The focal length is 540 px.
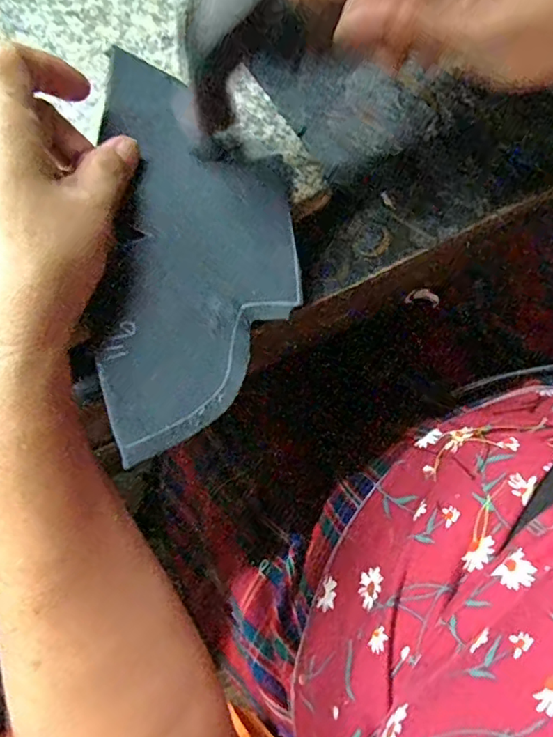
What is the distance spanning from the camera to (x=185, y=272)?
0.25m

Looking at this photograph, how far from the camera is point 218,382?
0.23 m

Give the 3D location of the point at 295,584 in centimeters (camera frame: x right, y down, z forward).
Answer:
(1.3, 14.6, 36.6)

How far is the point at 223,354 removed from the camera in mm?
234

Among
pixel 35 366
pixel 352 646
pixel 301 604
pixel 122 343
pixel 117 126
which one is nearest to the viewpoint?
pixel 35 366

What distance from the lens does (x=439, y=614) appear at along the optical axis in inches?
10.55

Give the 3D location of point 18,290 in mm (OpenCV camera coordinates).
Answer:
(-91, -27, 190)

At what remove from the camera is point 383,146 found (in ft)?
0.95

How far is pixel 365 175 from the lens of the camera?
0.936 feet

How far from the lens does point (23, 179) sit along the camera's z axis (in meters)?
0.20

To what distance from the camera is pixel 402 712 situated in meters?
0.21

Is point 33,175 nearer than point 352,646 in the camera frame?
Yes

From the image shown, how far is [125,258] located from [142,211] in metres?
0.03

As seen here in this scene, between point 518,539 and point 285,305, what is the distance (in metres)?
0.16

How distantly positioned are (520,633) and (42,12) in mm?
375

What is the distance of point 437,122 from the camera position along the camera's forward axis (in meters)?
0.29

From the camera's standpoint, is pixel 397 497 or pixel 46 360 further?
pixel 397 497

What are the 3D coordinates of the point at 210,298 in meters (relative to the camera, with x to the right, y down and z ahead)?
(-0.030, -0.032, 0.244)

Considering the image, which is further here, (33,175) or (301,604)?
(301,604)

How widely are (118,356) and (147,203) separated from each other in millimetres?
80

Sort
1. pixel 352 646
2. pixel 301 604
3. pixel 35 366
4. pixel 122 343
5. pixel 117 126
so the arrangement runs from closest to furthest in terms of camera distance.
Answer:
1. pixel 35 366
2. pixel 122 343
3. pixel 117 126
4. pixel 352 646
5. pixel 301 604

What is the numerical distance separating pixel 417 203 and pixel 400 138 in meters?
0.04

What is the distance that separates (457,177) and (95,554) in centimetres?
25.1
